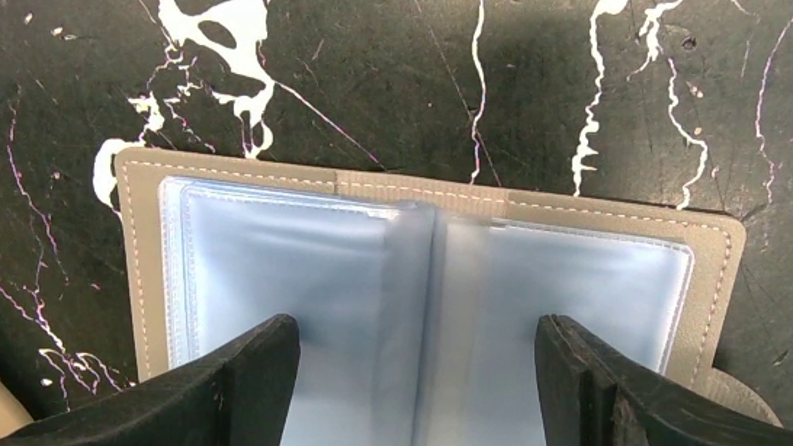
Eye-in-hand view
* **the small grey-brown folding card holder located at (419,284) lateral offset from the jaws:** Right 0.1 centimeters.
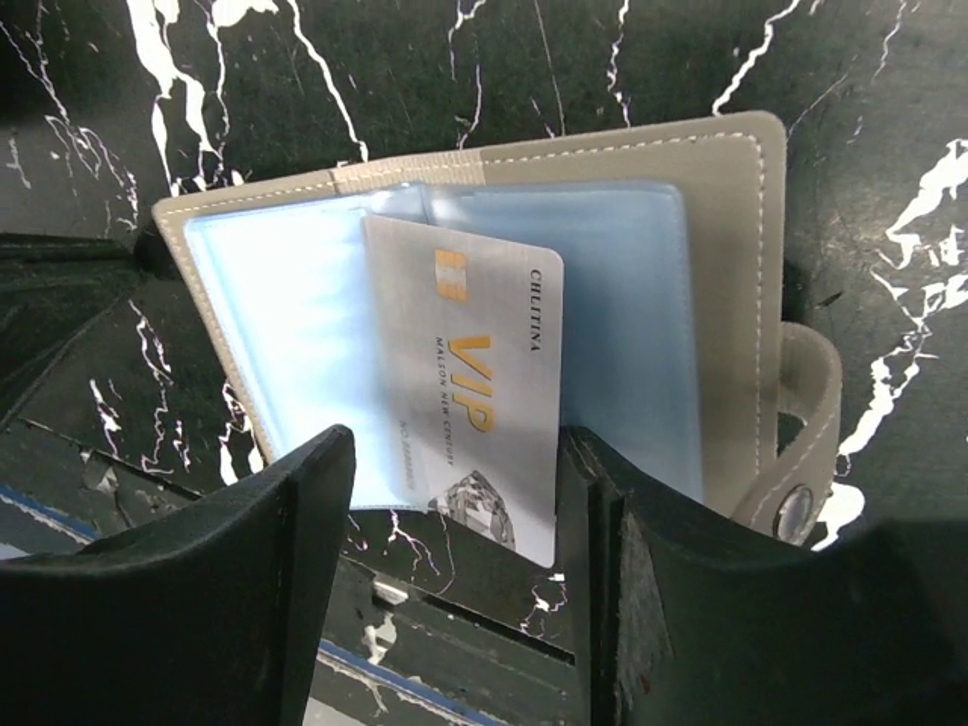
* **the small grey-brown folding card holder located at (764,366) lateral offset from the jaws:** Right 6.7 centimeters.
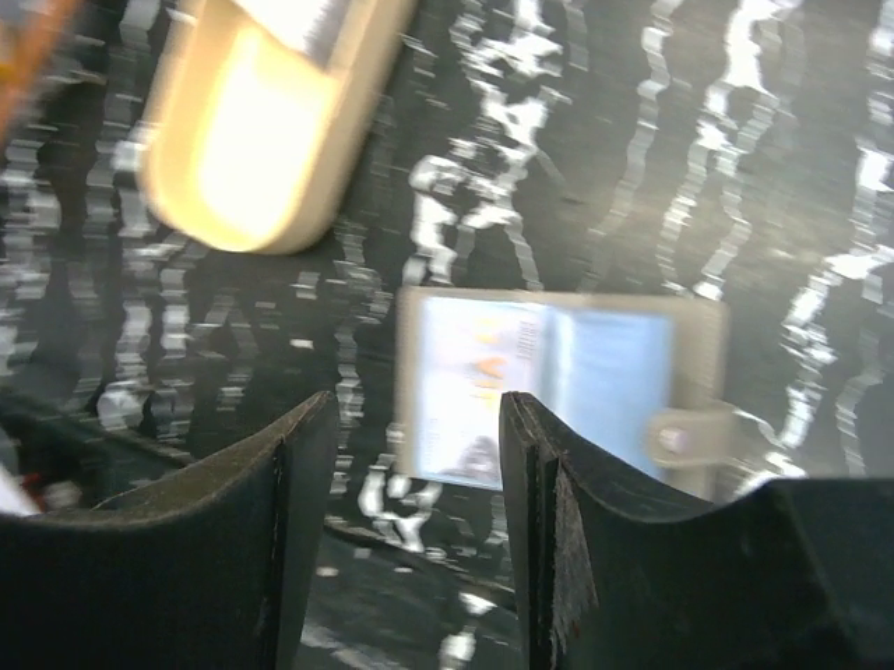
* **the tan tray located at (259,129) lateral offset from the jaws:** Left 9.9 centimeters.
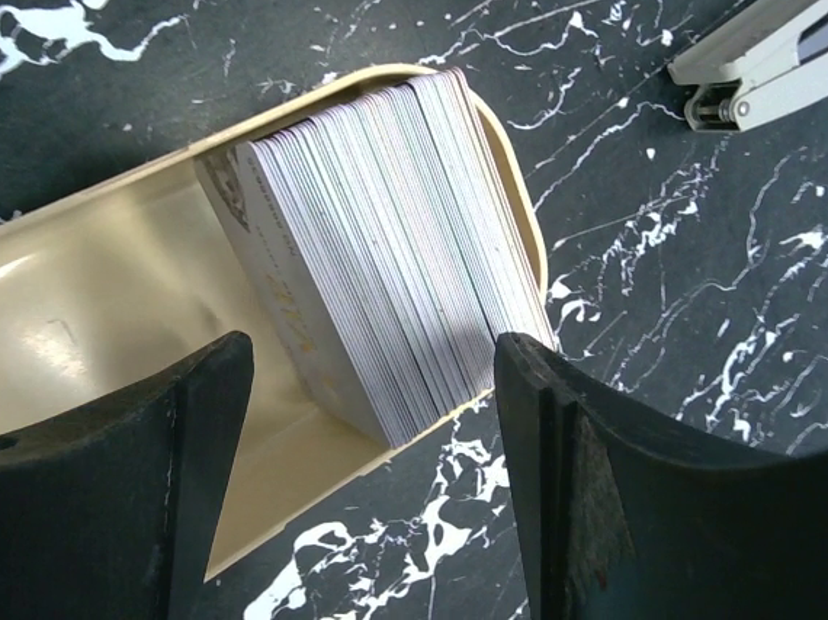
* **the tan tray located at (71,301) lateral offset from the jaws:** Left 8.5 centimeters.
